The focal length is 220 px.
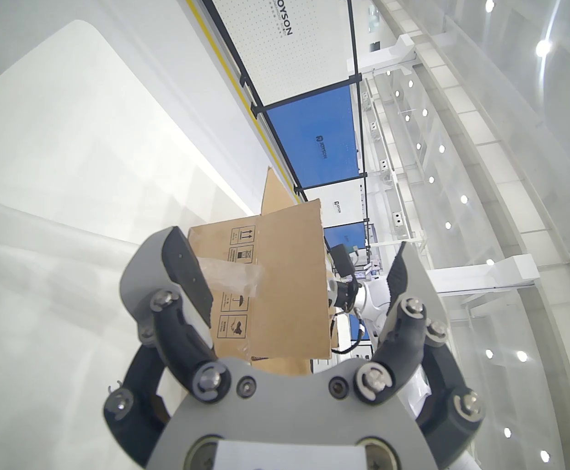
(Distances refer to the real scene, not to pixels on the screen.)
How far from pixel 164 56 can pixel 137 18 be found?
0.680 feet

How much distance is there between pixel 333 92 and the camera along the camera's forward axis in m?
2.172

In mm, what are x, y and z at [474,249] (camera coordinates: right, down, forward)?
(4494, 347, 4868)

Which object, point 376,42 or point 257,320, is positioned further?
point 376,42

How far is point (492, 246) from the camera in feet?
14.256

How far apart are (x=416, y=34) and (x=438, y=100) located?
212.5cm

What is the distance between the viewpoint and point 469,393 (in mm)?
62

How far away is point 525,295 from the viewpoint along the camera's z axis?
3.699 metres

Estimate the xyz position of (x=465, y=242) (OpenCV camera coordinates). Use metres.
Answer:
(4.474, 0.178, 5.101)

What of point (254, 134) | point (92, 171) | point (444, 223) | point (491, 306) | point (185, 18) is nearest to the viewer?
point (92, 171)

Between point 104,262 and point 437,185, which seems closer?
point 104,262

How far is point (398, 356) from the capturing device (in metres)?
0.066

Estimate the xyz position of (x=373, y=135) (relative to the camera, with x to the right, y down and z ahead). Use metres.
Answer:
(2.771, -3.112, 6.633)

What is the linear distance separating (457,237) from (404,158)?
2.874 meters

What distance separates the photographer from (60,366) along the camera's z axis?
9.14 inches

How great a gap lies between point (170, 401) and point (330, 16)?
8.040ft

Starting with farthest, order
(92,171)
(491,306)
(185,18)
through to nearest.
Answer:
1. (491,306)
2. (185,18)
3. (92,171)

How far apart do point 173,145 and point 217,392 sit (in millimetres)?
489

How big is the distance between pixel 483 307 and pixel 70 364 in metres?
6.997

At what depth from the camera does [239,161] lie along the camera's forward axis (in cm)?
196.8

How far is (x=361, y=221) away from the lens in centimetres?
416.0

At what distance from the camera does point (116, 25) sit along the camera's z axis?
3.131ft

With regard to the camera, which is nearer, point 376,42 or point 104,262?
point 104,262
